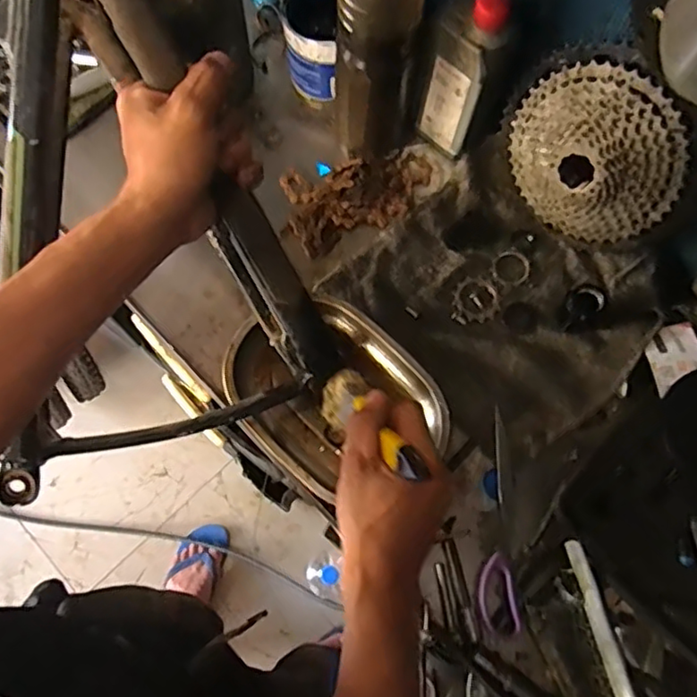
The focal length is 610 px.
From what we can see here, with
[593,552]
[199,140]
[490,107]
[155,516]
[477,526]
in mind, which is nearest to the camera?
[199,140]

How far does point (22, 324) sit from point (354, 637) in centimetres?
28.1

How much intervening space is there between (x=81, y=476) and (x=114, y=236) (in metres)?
1.152

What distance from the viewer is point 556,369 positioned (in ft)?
1.946

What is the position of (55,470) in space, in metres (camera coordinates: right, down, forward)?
(-0.666, 0.276, 1.361)

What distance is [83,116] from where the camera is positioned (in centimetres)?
68.4

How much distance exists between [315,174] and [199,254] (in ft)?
0.552

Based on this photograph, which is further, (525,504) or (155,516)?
(155,516)

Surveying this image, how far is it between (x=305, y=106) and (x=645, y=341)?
1.440ft

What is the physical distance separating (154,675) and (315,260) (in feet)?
1.318

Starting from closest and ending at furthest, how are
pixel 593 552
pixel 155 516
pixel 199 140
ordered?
pixel 199 140 < pixel 593 552 < pixel 155 516

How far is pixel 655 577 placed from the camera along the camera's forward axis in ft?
1.606

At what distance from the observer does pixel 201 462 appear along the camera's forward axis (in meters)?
1.385

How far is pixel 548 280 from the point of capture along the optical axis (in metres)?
0.632

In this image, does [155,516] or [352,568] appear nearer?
[352,568]

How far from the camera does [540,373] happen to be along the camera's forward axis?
593mm

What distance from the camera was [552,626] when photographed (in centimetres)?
50.5

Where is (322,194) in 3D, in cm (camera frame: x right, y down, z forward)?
(-2.8, -16.6, 66.2)

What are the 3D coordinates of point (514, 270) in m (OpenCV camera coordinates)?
(0.173, -0.081, 0.639)

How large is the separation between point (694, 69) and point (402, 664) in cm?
35.3

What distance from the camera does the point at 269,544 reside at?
4.416 feet

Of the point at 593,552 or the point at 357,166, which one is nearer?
the point at 593,552

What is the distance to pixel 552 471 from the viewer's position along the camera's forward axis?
0.580 meters
